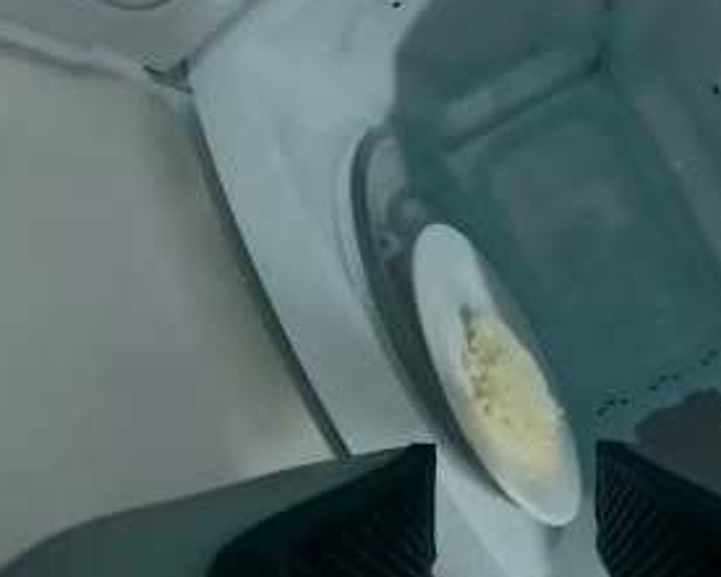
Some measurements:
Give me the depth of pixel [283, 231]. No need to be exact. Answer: 14 centimeters
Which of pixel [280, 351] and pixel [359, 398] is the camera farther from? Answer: pixel [280, 351]
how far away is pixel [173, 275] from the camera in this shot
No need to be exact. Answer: 14 centimeters
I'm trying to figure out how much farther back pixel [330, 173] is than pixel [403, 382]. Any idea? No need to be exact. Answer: 3 centimeters
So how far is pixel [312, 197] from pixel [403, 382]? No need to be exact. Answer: 7 centimeters
